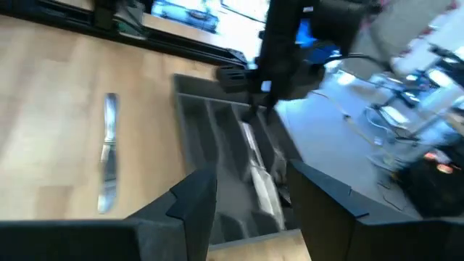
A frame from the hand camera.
Operator: Side offset from my fingertips to the knife handle (m)? Return JSON. Positive means right.
Robot: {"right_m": -0.222}
Operator: how far do the fingers have to go forward to get to the knife handle
I need it in m. Return JSON.
Robot: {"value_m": 0.308}
